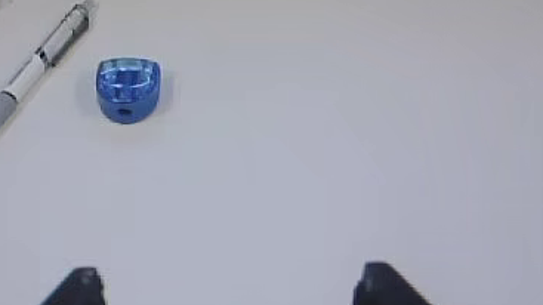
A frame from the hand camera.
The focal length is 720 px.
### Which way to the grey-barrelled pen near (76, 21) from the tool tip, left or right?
Left

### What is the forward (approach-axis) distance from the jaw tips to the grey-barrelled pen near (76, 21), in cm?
36 centimeters

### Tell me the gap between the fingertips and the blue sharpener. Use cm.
31 centimeters

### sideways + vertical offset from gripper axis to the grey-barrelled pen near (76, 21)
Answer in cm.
Left by 9 centimeters / down by 5 centimeters

